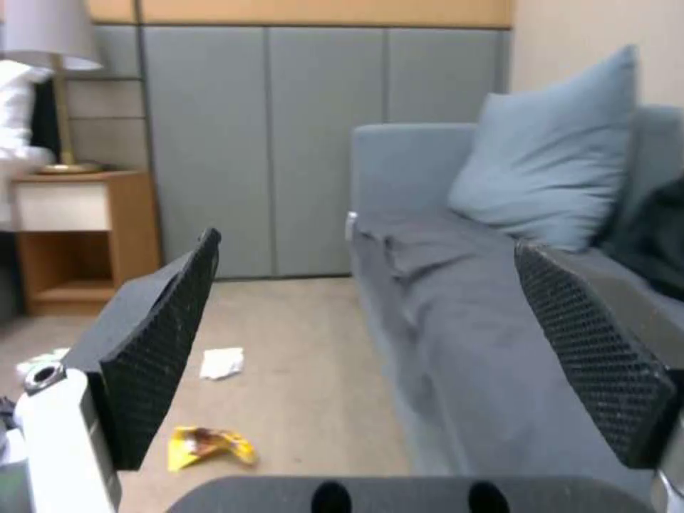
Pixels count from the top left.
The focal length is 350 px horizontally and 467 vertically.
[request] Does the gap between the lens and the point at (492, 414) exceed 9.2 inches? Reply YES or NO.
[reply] YES
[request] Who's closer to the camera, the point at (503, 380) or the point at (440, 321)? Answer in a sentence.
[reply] Of the two, the point at (503, 380) and the point at (440, 321), the one nearest the camera is the point at (503, 380).
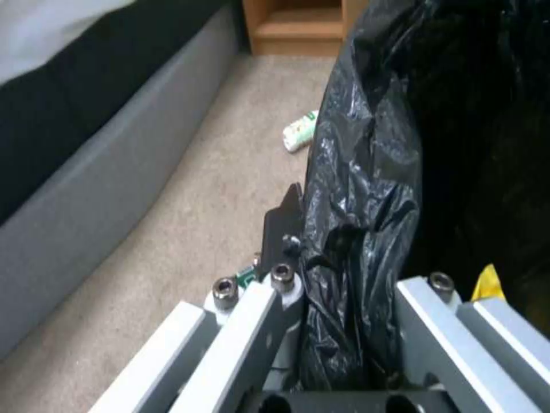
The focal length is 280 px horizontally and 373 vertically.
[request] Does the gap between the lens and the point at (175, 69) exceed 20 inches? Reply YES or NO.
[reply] YES
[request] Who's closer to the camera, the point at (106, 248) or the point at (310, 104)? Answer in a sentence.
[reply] Of the two, the point at (106, 248) and the point at (310, 104), the one nearest the camera is the point at (106, 248).
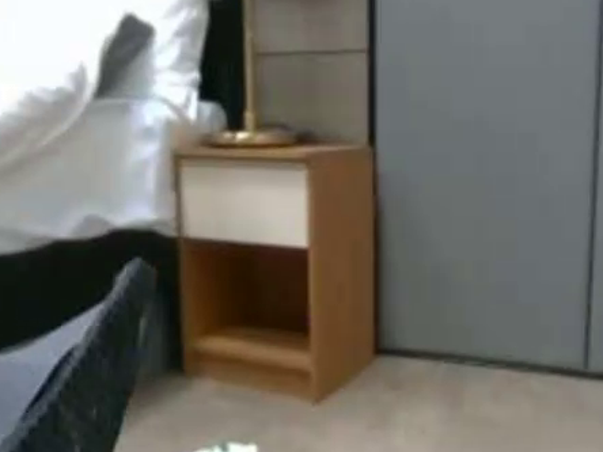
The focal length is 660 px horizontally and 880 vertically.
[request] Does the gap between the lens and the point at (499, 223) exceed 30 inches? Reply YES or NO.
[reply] YES
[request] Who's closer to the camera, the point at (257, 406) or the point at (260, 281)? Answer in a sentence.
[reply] Of the two, the point at (257, 406) and the point at (260, 281), the one nearest the camera is the point at (257, 406).
